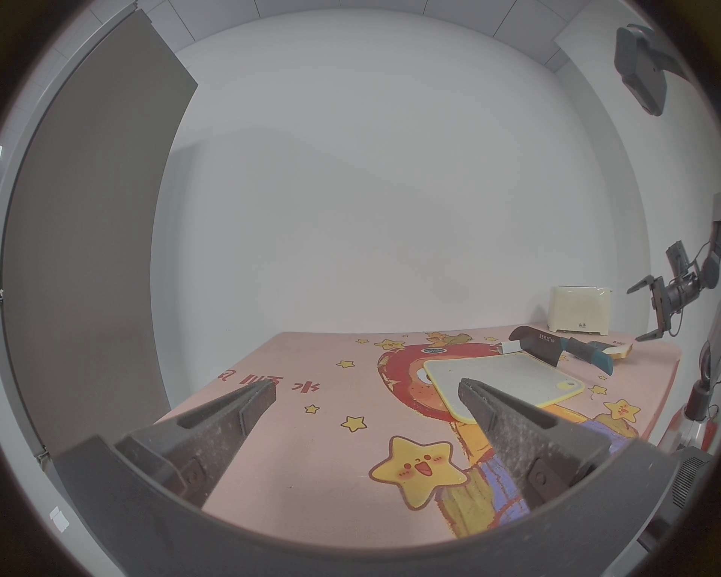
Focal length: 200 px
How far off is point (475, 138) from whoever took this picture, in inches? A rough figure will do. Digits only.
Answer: 24
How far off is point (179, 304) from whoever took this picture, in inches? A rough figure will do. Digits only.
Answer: 23
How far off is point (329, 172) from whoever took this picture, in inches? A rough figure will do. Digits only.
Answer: 24
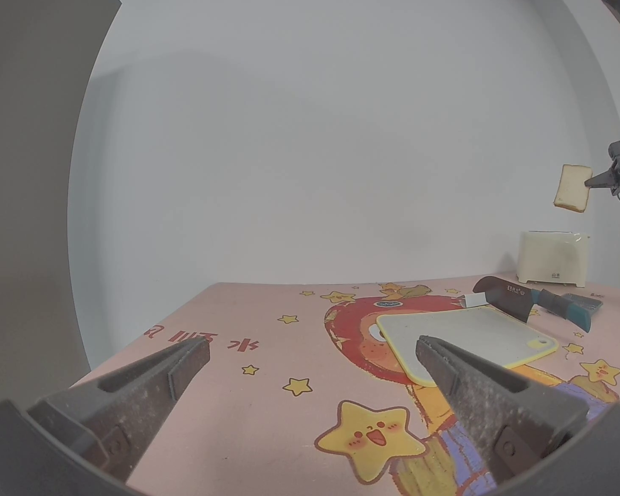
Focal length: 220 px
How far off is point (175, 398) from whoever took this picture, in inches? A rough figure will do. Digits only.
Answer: 3
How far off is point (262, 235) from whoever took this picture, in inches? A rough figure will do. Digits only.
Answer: 24
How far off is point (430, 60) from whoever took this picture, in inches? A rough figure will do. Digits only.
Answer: 23
